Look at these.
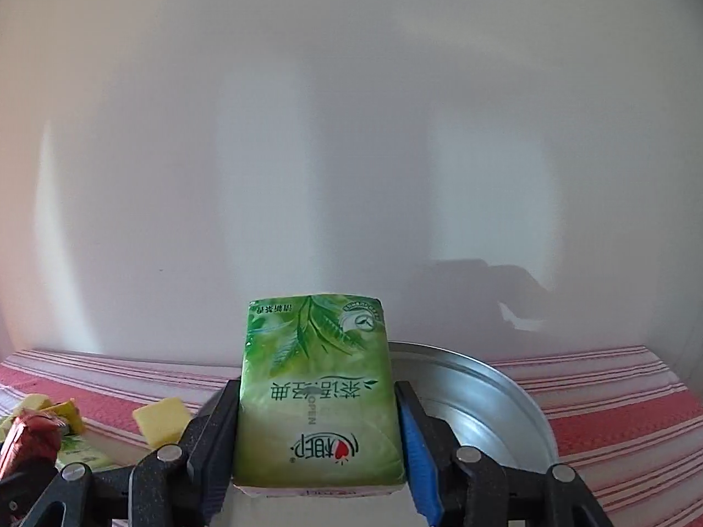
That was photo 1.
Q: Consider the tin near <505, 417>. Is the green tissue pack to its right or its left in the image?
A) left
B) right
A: A)
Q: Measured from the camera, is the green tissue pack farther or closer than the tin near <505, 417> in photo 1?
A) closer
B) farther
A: A)
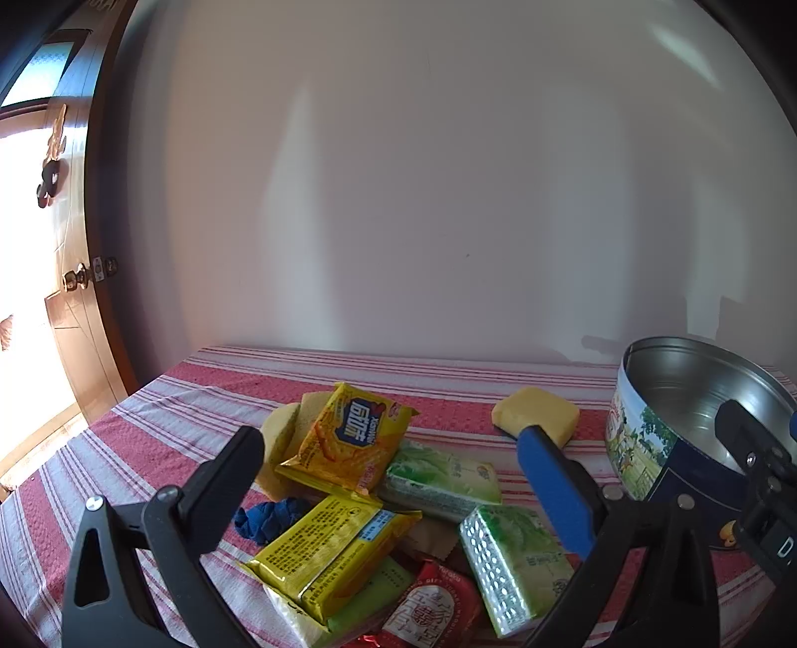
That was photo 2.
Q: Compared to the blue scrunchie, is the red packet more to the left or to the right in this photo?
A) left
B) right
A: B)
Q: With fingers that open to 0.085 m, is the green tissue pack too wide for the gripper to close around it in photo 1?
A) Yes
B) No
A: B)
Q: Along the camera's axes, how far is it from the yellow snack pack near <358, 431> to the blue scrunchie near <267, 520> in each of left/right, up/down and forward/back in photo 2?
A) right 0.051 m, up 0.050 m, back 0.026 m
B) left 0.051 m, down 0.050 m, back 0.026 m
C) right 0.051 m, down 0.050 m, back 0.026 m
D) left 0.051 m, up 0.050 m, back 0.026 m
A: B)
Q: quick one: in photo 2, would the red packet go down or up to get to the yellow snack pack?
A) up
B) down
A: A)
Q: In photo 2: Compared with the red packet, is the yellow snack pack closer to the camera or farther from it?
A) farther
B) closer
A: A)
